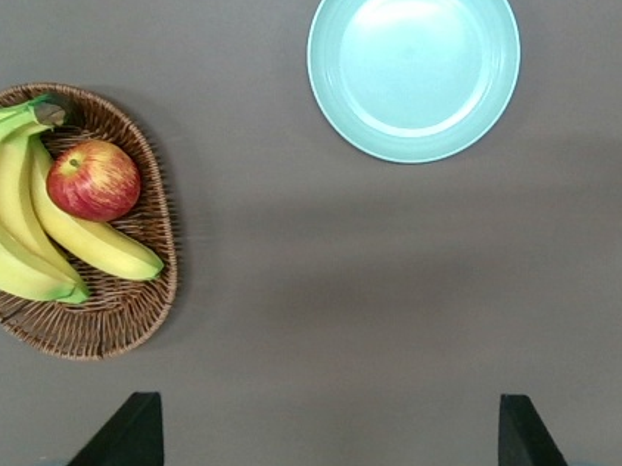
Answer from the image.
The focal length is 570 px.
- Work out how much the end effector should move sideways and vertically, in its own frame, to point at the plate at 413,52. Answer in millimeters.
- You'd move 53 millimeters to the right and 160 millimeters up.
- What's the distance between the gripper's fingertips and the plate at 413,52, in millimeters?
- Around 433 millimeters to the plate at 413,52.
